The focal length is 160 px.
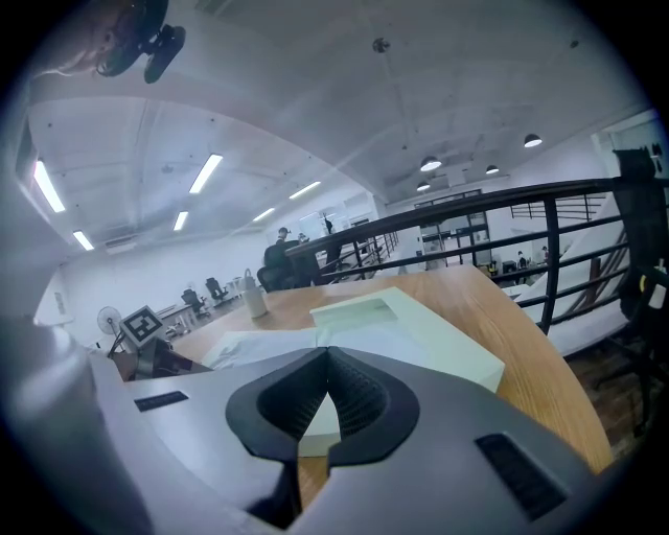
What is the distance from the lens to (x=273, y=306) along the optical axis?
72.9cm

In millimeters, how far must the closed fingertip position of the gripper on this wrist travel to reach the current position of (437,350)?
156

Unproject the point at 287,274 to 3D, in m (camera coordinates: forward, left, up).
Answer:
(1.168, 0.327, -0.040)

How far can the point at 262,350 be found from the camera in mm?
363

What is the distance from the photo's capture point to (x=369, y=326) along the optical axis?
1.120 ft

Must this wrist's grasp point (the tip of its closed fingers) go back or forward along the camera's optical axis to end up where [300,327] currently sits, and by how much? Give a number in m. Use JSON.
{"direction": "forward", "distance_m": 0.349}

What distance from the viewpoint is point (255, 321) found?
1.953 feet

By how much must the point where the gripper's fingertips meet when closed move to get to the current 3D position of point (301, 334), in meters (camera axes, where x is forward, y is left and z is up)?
(0.289, 0.071, -0.120)

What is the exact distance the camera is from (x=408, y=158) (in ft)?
12.373

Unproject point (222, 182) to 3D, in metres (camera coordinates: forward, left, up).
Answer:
(3.135, 2.663, 2.118)

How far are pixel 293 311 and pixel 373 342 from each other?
15.19 inches

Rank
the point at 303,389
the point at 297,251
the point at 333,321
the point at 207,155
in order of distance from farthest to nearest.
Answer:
the point at 207,155 > the point at 297,251 > the point at 333,321 > the point at 303,389

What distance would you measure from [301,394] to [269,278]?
1.158m

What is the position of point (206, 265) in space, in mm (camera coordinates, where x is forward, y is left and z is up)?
(4355, 4036, 100)

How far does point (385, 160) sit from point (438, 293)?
4.899m

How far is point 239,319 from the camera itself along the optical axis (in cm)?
66.3

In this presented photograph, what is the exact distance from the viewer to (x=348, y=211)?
506.3 cm

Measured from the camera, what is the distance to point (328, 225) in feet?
11.329

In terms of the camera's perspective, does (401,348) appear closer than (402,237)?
Yes

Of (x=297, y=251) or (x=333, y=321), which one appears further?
(x=297, y=251)

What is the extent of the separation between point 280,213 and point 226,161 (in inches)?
116.81

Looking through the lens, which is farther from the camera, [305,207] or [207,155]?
[305,207]

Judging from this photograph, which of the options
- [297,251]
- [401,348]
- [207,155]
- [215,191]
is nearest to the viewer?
[401,348]

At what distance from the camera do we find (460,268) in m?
0.509

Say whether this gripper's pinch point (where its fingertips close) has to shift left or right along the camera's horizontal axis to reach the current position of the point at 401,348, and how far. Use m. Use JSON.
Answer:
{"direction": "right", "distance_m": 0.131}

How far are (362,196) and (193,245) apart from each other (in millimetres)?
5638

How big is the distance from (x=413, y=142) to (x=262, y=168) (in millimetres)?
3889
